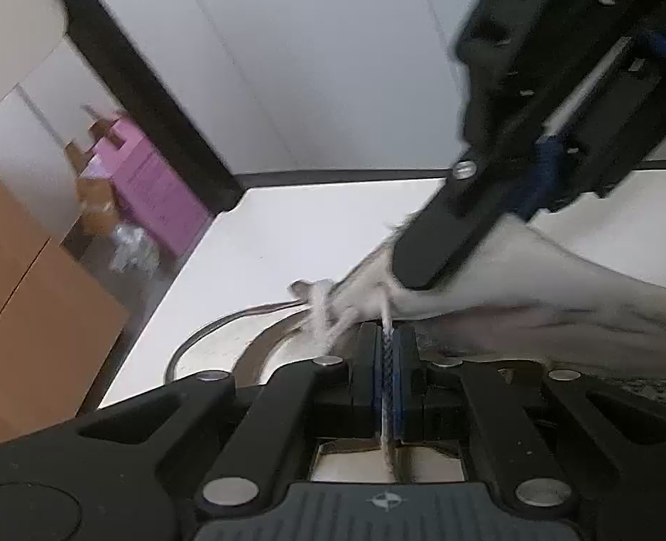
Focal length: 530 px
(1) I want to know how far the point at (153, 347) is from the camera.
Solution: 13.7 inches.
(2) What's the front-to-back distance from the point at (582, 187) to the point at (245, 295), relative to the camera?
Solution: 6.5 inches.
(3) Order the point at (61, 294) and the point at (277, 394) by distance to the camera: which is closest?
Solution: The point at (277, 394).
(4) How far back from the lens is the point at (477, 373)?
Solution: 3.9 inches.
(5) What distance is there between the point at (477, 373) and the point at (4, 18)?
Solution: 13.9 inches.
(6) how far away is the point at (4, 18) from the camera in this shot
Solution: 10.8 inches.
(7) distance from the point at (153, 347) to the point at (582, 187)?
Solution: 11.3 inches.
